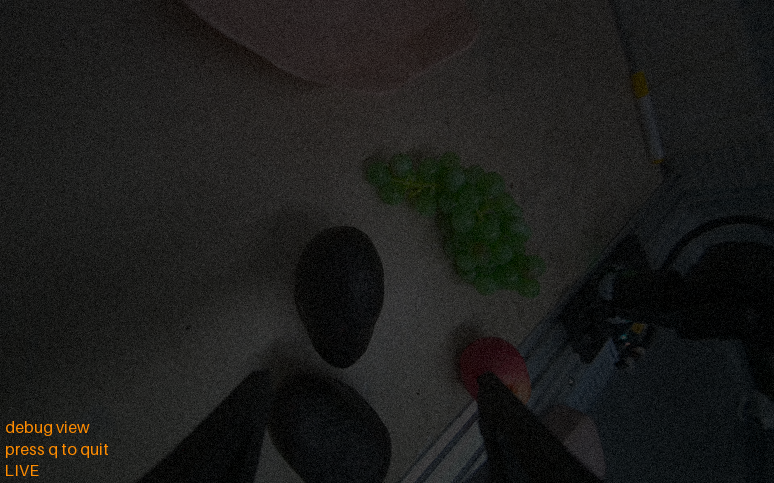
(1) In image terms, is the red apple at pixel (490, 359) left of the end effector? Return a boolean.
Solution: False
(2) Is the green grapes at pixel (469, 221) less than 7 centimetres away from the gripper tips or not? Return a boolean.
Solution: False
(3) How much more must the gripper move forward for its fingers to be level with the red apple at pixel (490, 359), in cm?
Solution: 9.0
